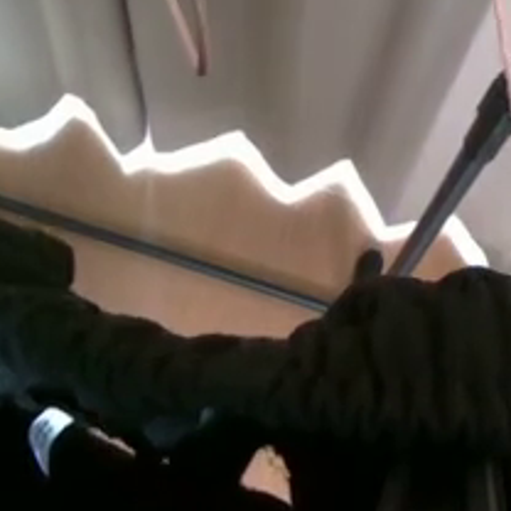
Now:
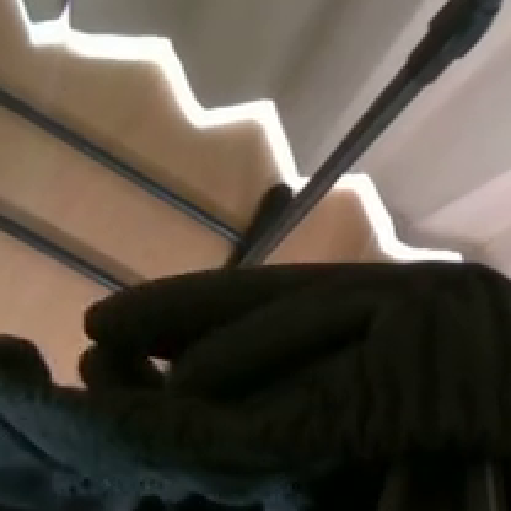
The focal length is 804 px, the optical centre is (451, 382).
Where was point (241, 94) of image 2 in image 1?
[319, 161]
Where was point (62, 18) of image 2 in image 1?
[146, 143]
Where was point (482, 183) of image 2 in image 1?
out of view
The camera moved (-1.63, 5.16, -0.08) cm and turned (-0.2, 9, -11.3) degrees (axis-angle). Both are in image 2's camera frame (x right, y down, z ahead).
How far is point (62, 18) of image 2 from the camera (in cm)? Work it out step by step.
Same point in image 1: (146, 143)
Lens distortion: too large to triangulate
Depth ≈ 115.6 cm
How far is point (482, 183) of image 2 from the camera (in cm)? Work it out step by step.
Same point in image 1: out of view, so can't triangulate
Depth ≈ 114.0 cm
